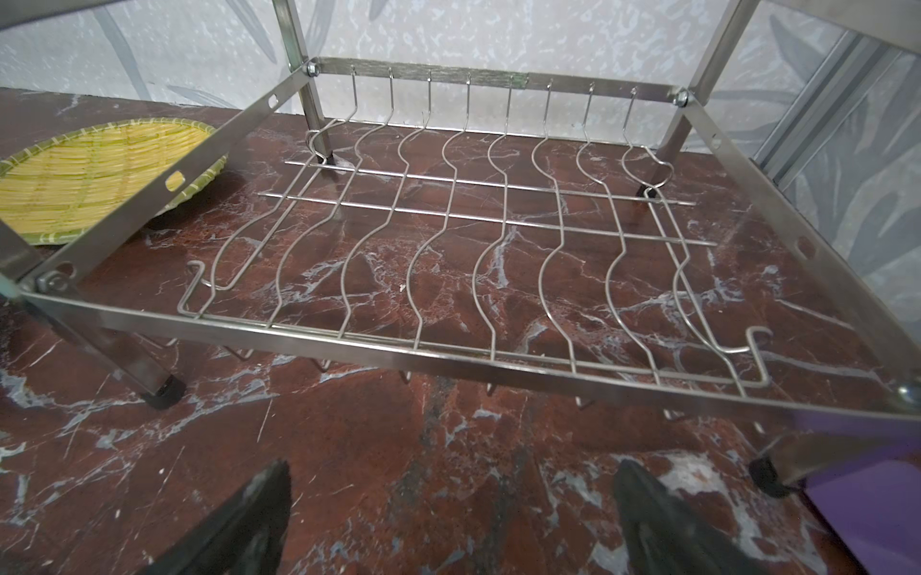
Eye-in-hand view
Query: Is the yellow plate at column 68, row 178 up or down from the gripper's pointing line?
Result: up
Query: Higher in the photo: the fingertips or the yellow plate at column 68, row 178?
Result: the yellow plate at column 68, row 178
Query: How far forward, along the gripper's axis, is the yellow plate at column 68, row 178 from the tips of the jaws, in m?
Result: 0.233
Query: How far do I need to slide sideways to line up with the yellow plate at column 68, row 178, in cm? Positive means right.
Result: -32.5
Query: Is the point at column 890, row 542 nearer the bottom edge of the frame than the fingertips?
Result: yes
